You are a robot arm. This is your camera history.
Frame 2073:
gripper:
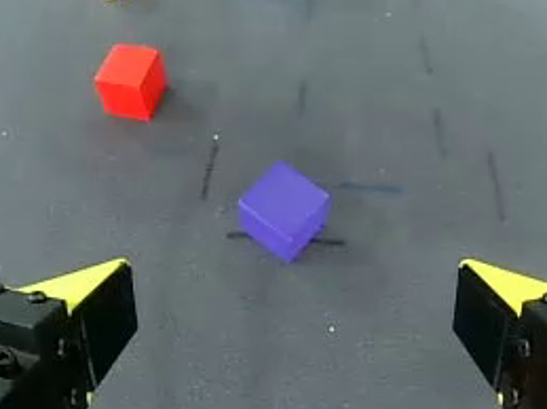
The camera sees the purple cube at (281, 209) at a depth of 19 centimeters.
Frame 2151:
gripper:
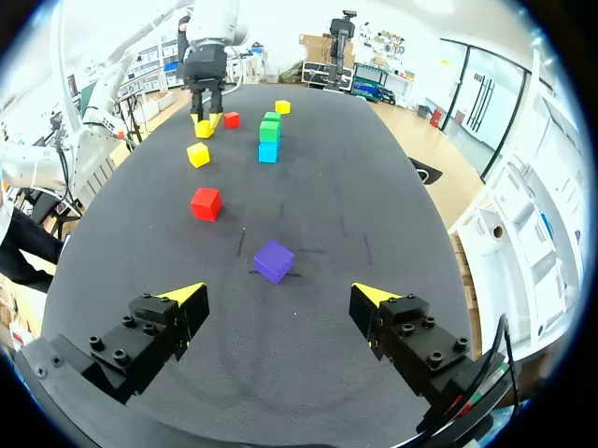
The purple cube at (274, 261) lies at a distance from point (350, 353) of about 12 centimeters.
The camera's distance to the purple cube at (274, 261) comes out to 19 centimeters.
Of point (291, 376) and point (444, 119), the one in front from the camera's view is point (291, 376).
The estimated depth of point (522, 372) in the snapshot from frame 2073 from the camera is 7 centimeters.
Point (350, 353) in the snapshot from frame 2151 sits 16 centimeters from the camera.
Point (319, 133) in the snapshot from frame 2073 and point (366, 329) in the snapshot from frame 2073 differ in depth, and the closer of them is point (366, 329) in the snapshot from frame 2073.
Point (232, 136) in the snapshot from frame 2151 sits 39 centimeters from the camera.
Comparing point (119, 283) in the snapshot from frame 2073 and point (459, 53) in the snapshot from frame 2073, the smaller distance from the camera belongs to point (119, 283) in the snapshot from frame 2073.
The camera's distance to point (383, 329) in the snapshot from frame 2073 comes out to 20 centimeters.
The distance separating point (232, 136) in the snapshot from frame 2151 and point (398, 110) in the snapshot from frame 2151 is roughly 406 centimeters.
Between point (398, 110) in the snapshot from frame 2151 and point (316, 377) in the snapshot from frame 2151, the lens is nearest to point (316, 377) in the snapshot from frame 2151.
